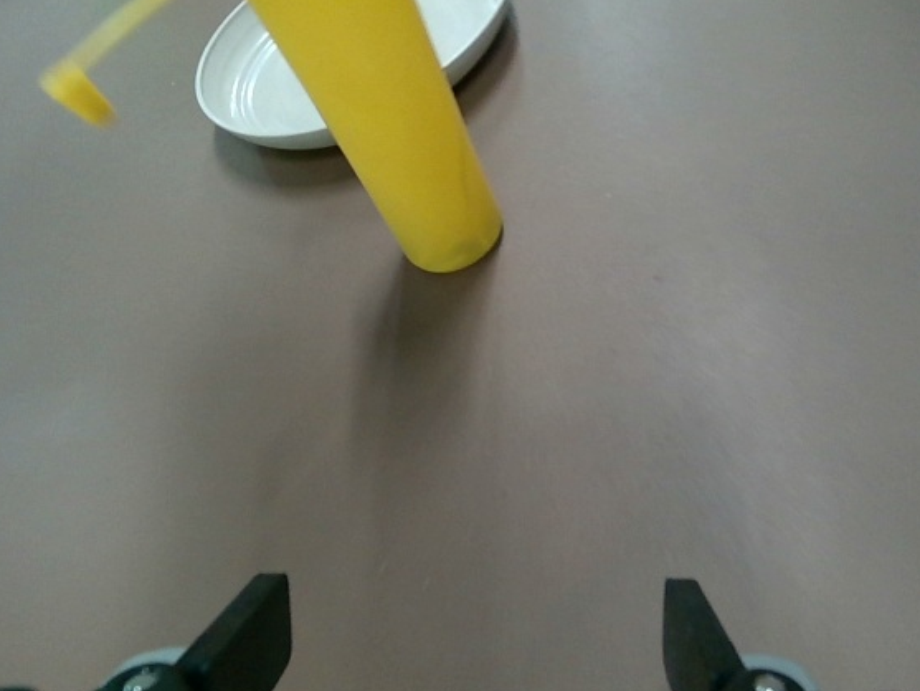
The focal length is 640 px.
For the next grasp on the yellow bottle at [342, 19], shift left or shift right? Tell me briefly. Hmm, left.
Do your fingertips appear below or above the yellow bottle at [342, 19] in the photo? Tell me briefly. The fingertips appear below the yellow bottle at [342, 19] in the photo.
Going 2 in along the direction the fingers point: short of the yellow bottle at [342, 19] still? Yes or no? no
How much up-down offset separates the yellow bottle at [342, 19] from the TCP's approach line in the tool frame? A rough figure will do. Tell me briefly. Looks like 6 in up.
